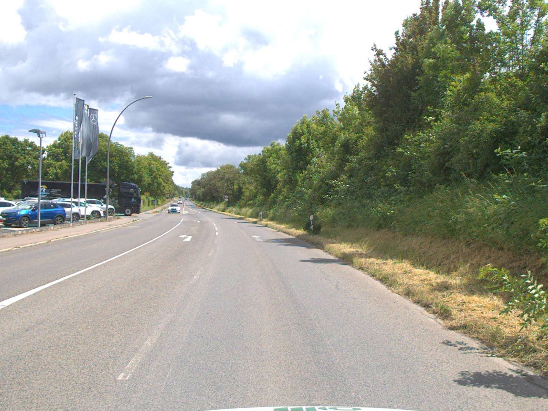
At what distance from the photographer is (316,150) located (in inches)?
2005

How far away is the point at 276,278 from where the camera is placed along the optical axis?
446 inches

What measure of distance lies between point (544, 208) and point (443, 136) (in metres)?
7.82

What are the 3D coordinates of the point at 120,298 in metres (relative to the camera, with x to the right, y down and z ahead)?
(-2.49, 1.43, 9.03)

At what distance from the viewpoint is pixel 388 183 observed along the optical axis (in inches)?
869

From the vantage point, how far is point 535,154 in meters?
11.1

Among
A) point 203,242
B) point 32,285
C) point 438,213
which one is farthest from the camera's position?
point 203,242

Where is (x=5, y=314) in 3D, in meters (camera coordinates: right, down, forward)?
(-3.70, 1.43, 7.75)

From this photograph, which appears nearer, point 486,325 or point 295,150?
point 486,325

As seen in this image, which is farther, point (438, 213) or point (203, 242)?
point (203, 242)

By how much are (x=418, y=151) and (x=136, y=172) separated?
63.2m

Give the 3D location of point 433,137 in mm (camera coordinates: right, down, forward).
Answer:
(5072, -2048, 17403)

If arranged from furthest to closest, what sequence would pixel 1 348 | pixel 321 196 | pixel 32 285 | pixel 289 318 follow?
pixel 321 196 > pixel 32 285 > pixel 289 318 > pixel 1 348

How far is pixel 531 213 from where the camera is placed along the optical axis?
29.2 feet

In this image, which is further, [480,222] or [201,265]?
[201,265]

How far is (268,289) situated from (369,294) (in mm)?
1777

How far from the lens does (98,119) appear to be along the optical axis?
47.3 m

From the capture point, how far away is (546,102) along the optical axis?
12.3 metres

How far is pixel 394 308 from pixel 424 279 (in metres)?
1.96

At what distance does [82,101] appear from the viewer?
42.6 metres

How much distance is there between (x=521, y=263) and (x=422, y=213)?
6227 millimetres

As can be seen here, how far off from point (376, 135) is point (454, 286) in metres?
20.6

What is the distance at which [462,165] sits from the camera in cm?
1489
